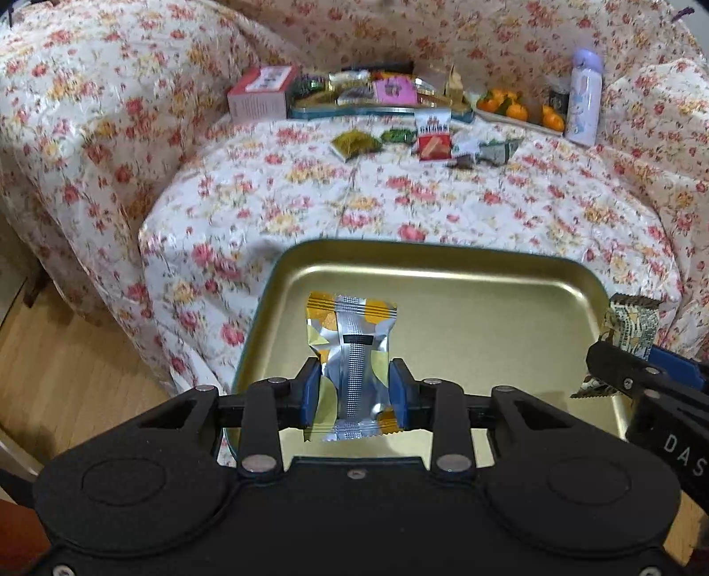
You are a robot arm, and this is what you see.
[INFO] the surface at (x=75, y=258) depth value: 0.392 metres
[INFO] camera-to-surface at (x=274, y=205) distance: 0.332 metres
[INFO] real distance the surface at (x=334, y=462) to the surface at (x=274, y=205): 0.309 metres
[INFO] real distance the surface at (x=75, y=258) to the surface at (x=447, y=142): 0.589 metres
